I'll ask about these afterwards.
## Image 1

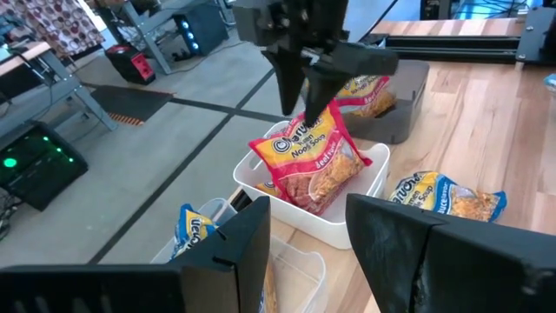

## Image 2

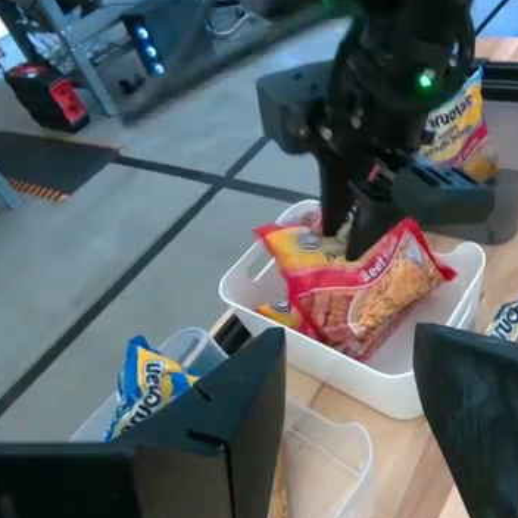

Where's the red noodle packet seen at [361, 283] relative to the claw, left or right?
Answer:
Right.
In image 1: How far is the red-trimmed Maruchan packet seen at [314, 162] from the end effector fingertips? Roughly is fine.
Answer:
27 cm.
